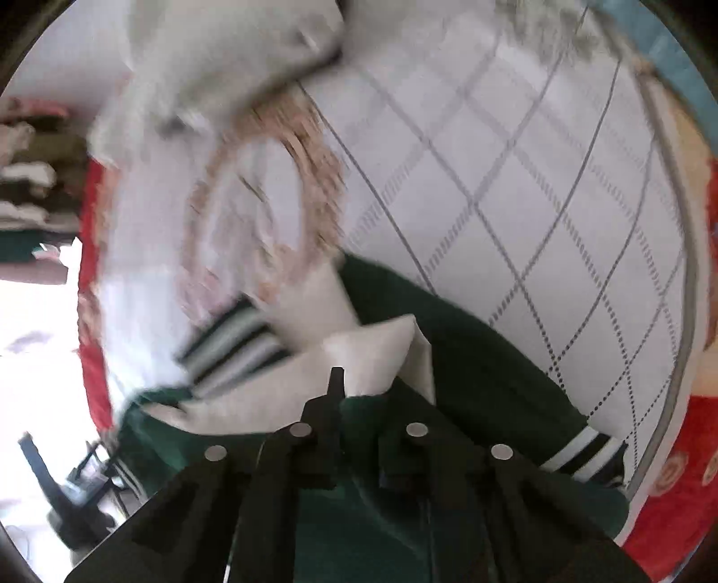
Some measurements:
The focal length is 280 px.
Hey, which is nearer the camera, the point at (386, 244) or the garment near (471, 359)?
Looking at the point at (386, 244) and the garment near (471, 359), what sits nearer the lens is the garment near (471, 359).
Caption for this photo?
Gripper holding a green and cream garment
Tell me how much more distant the point at (350, 108) is than the point at (588, 254).
From the viewpoint, the point at (350, 108) is farther than the point at (588, 254) by approximately 5.5 centimeters.
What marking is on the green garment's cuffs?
White and black stripes
Distance from the point at (151, 254) to the garment near (471, 359)?
The real-world distance between the garment near (471, 359) and the point at (151, 254) is approximately 41.8 centimeters.
Depth of the point at (436, 319) from the viewer?
As far as I can tell, the point at (436, 319) is 15.7 centimeters from the camera.
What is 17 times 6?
102
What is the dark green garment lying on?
It is lying on a white quilted cloth with a diamond pattern.
